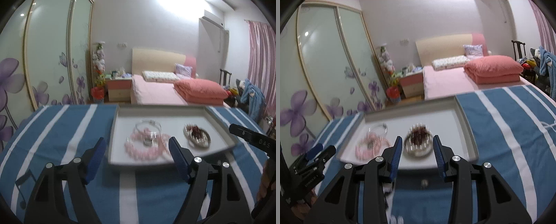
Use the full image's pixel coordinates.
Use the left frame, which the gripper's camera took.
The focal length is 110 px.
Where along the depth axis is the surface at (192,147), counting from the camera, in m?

Approximately 0.221 m

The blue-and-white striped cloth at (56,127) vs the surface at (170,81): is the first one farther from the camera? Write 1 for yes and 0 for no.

0

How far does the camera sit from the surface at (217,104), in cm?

Approximately 116.1 cm

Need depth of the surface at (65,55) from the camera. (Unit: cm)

Approximately 97.3 cm

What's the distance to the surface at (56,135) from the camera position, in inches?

Approximately 8.9 in

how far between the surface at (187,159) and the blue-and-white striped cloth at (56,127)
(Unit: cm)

Approximately 33.8 cm

